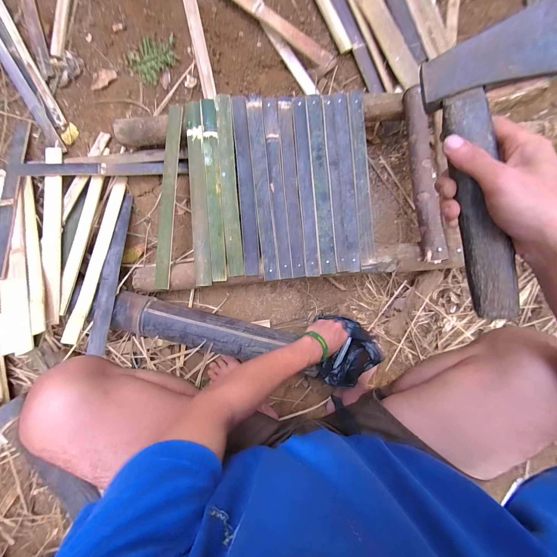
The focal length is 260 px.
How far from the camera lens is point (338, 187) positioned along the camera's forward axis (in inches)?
22.77

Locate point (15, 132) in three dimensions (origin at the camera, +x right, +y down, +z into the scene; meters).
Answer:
(-0.650, -0.361, 0.638)

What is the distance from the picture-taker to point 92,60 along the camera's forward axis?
0.64 m

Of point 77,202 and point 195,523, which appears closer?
point 195,523

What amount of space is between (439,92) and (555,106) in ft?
2.71

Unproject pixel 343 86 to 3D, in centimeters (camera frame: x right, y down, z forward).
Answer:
(17.5, -51.9, 68.7)

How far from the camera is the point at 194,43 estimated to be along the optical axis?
2.081 ft

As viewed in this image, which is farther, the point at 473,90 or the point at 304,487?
the point at 304,487

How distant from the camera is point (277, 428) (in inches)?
19.17

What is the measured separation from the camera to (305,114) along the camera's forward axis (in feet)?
1.90

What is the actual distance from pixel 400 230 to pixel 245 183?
41.9 centimetres

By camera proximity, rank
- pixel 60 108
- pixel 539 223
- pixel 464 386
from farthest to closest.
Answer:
pixel 60 108
pixel 464 386
pixel 539 223

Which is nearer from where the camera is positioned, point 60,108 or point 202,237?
point 202,237

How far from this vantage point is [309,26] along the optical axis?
0.66 meters

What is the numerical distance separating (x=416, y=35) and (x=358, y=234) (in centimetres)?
57.4

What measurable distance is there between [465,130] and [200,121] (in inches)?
21.17

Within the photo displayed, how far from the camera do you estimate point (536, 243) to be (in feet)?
0.67

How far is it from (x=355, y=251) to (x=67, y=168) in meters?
0.69

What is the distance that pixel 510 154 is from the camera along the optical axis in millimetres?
219

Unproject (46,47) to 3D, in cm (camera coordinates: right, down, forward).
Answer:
(-56.9, -57.0, 63.2)

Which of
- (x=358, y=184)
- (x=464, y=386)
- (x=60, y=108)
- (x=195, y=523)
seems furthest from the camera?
(x=60, y=108)

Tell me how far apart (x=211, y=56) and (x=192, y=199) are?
0.41 m

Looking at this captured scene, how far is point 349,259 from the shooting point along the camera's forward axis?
0.58 m
